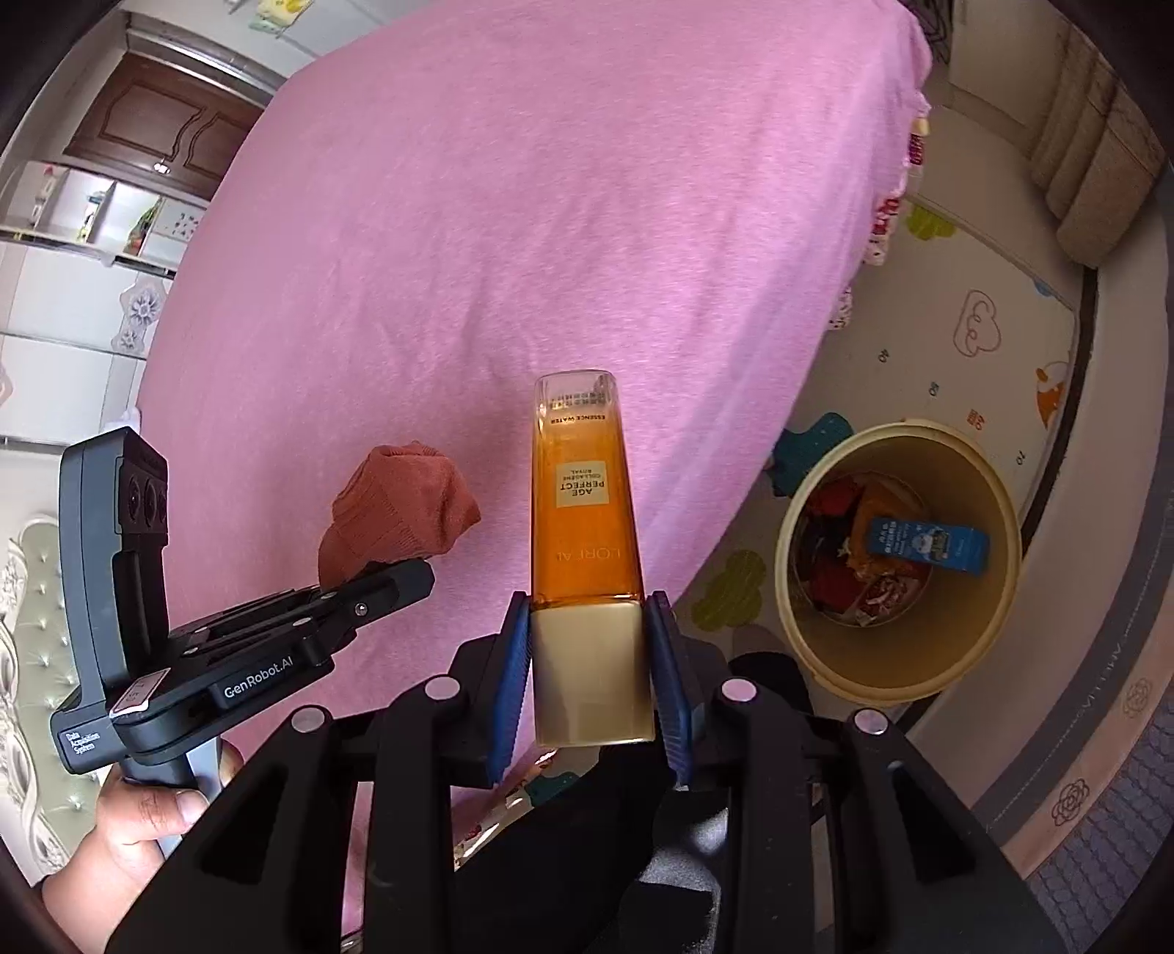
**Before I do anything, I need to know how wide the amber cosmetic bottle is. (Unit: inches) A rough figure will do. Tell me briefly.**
1 in or so.

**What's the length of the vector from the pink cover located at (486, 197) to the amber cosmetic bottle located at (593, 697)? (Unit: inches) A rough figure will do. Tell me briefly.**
I'd say 13 in.

